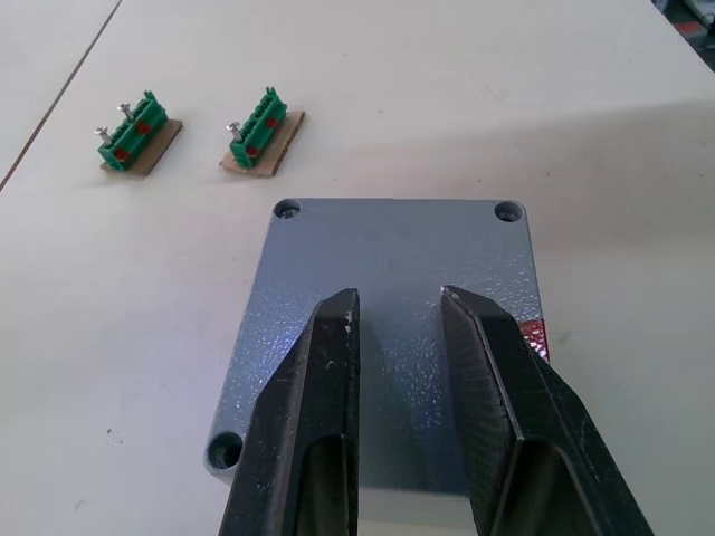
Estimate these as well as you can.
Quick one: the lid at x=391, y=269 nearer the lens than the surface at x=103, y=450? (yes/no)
yes
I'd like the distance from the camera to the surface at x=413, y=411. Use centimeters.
Roughly 9.0 centimeters.
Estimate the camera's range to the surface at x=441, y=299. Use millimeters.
103 millimeters, roughly.
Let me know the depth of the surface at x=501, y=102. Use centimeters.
Looks like 25.1 centimeters.
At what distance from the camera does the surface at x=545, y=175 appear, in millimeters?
It's 215 millimeters away.
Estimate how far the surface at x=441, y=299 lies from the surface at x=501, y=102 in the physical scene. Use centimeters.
About 19.0 centimeters, straight-line.
